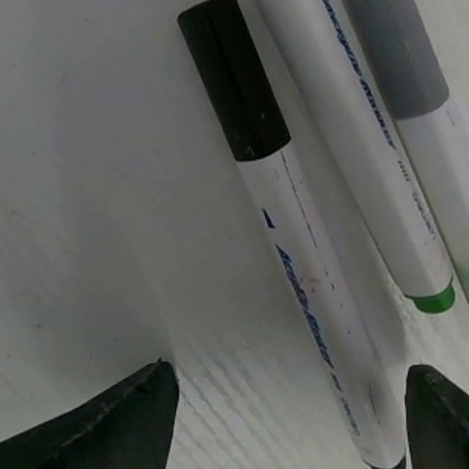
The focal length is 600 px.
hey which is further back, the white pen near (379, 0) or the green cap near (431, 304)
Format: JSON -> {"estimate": "green cap"}
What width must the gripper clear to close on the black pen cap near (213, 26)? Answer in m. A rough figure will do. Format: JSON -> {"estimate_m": 0.01}
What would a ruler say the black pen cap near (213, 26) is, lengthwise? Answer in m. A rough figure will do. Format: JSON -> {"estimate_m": 0.03}
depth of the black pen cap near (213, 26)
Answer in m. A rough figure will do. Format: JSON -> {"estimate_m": 0.11}
